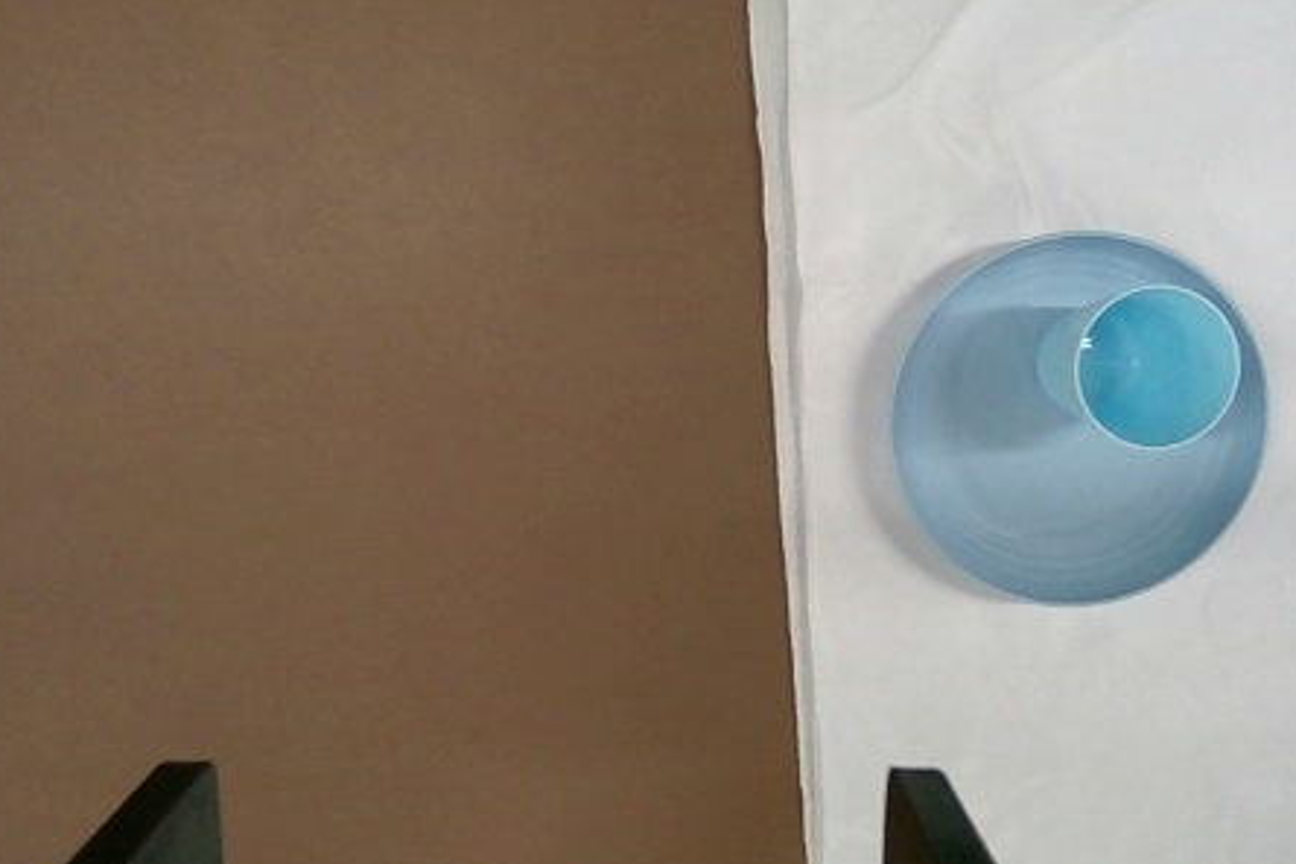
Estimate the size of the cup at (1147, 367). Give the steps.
Actual size ≈ 9.6 cm
Edges: (1037, 367), (1239, 367)
Size in the image = 1239 - 1037 = 202 px
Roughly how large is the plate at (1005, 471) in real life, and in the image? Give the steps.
Actual size ≈ 19.6 cm
Edges: (888, 417), (1265, 417)
Size in the image = 1265 - 888 = 377 px
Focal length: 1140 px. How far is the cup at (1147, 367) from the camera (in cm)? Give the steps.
Depth = focal length * actual size / size in the image = 1140 * 9.6 / 202 = 54.2 cm
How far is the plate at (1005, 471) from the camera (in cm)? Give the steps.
Depth = focal length * actual size / size in the image = 1140 * 19.6 / 377 = 59.3 cm
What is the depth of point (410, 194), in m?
0.612
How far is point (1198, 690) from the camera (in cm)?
62.6
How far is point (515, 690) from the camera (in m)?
0.643
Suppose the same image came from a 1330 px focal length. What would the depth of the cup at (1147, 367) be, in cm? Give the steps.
Depth = focal length * actual size / size in the image = 1330 * 9.6 / 202 = 63.2 cm
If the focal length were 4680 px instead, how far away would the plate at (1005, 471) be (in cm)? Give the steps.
Depth = focal length * actual size / size in the image = 4680 * 19.6 / 377 = 243.3 cm
